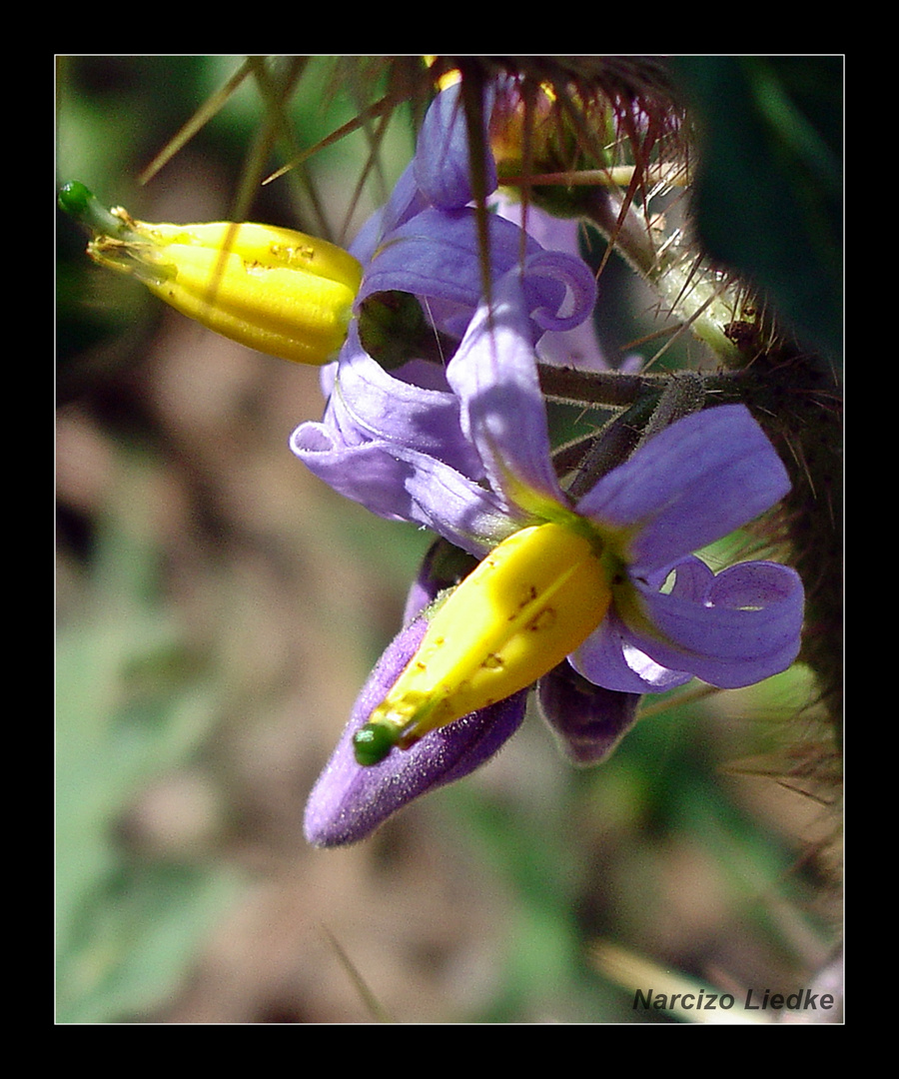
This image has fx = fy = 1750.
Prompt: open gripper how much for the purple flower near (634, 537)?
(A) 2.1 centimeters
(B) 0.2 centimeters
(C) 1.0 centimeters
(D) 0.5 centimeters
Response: (A)

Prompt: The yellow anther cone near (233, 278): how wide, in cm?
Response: 0.5 centimeters

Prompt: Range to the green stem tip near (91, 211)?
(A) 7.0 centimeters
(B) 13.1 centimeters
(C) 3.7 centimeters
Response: (A)

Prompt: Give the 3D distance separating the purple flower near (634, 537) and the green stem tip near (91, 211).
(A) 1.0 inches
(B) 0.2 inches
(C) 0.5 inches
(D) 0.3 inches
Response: (A)

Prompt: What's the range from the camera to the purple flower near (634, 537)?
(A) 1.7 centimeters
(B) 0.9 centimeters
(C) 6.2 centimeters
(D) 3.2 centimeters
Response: (C)

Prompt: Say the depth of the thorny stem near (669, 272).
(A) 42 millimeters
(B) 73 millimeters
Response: (B)

